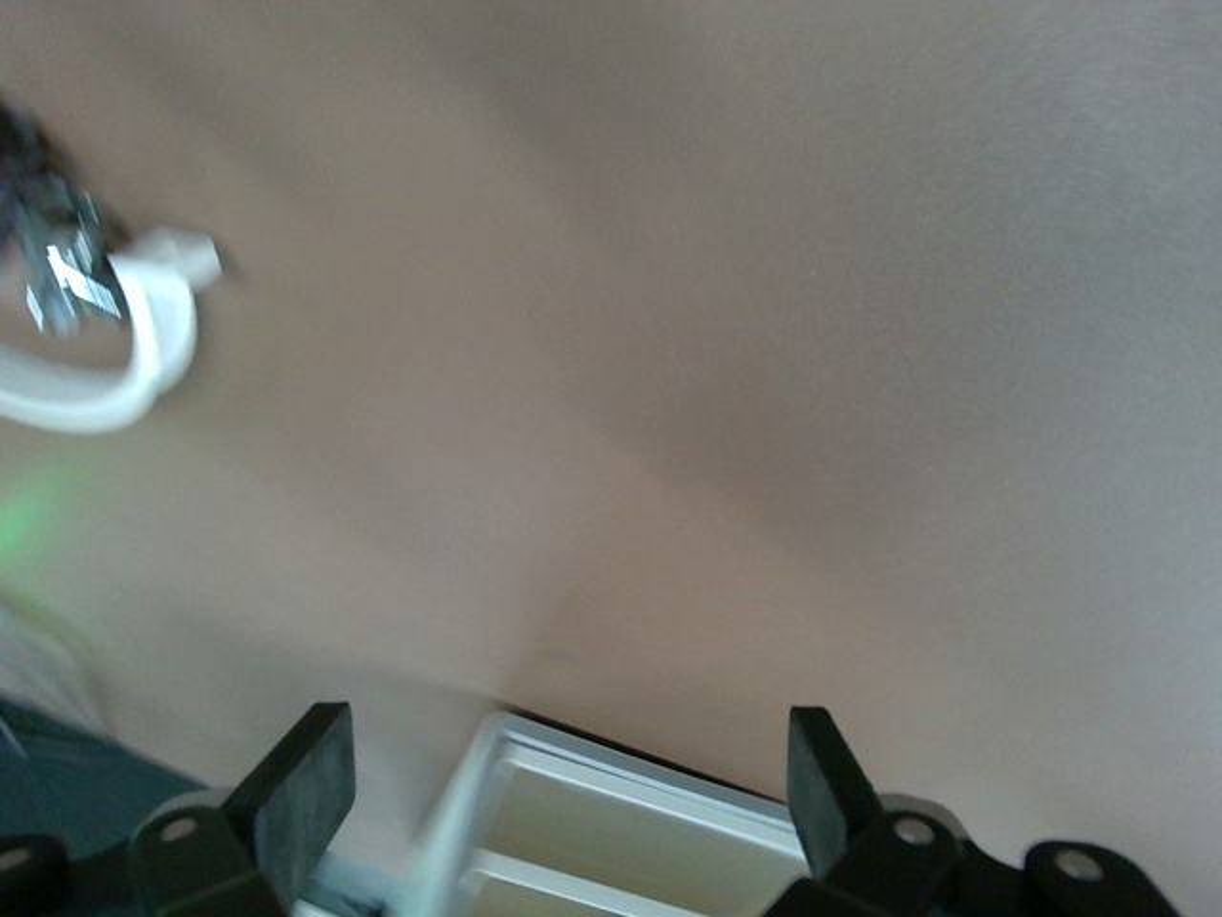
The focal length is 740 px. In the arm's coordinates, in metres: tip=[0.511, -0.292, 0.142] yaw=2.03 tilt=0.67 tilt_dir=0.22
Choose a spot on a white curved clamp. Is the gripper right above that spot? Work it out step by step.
White curved clamp: pixel (167, 266)
Going straight down, the gripper lands at: (659, 367)
Gap right in the picture ≈ -0.175 m
Gap up in the picture ≈ 0.036 m
Picture right, in the arm's axes = (cos(yaw), sin(yaw)) = (cos(2.03), sin(2.03)) = (-0.443, 0.896)
Picture up, in the arm's axes = (-sin(yaw), cos(yaw)) = (-0.896, -0.443)
Move = gap right × picture right + gap up × picture up = -0.175 × (-0.443, 0.896) + 0.036 × (-0.896, -0.443) = (0.045, -0.173) m
New position = tip + move = (0.511, -0.292) + (0.045, -0.173) = (0.556, -0.465) m
Length of the move = √(0.045² + (-0.173)²) = 0.179 m
Lined up (within 0.02 m)? 0.179 ≥ 0.02, so no
